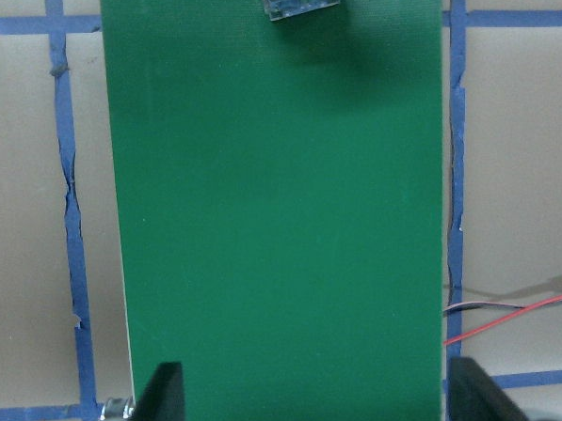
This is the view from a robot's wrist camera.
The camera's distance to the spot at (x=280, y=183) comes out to 19.8 centimeters.
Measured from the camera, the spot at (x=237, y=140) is 19.4 centimeters away.
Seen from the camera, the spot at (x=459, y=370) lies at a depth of 13.5 centimeters.
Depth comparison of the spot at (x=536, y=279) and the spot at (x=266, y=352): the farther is the spot at (x=536, y=279).
